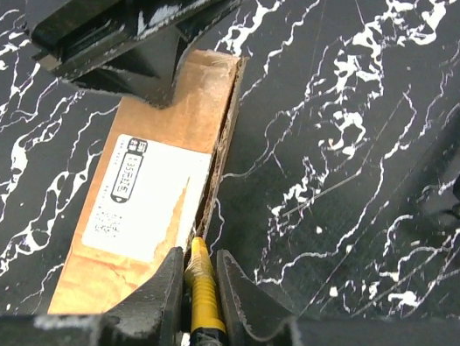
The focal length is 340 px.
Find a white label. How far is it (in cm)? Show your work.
Position in the image: (149, 173)
Edge pixels: (130, 256), (163, 144)
Span in pixels = √((163 − 130)² + (256 − 144)²) = 117 px
Actual span ≈ 7.5 cm
Distance from the camera = focal length × actual span ÷ span in pixels = 340 × 7.5 ÷ 117 = 21.8 cm
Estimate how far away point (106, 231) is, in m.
0.21
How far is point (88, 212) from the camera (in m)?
0.21
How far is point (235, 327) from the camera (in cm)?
7.2
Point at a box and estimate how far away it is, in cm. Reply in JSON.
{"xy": [151, 196], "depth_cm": 21.3}
